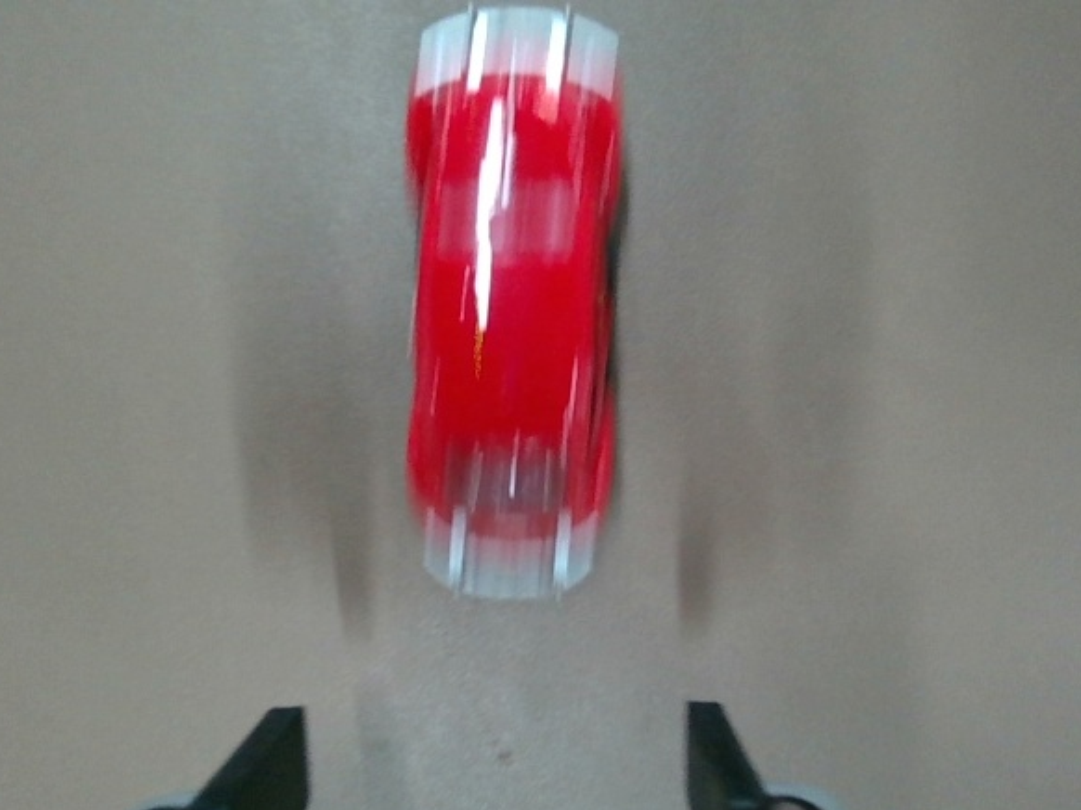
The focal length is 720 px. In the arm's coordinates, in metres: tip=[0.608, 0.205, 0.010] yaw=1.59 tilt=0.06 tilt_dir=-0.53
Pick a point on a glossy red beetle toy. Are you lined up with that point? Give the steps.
Glossy red beetle toy: at (515, 97)
Where the gripper would land: (505, 693)
Offset right in the picture ≈ 0.007 m
Offset up in the picture ≈ 0.135 m
Picture right, in the arm's axes = (cos(yaw), sin(yaw)) = (cos(1.59), sin(1.59)) = (-0.019, 1.000)
Picture up, in the arm's axes = (-sin(yaw), cos(yaw)) = (-1.000, -0.019)
Move = offset right × picture right + offset up × picture up = 0.007 × (-0.019, 1.000) + 0.135 × (-1.000, -0.019) = (-0.135, 0.004) m
Goal = tip + move = (0.608, 0.205) + (-0.135, 0.004) = (0.473, 0.209) m
Distance to move = √((-0.135)² + 0.004²) = 0.135 m
Lined up (within 0.02 m)? 0.135 ≥ 0.02, so no
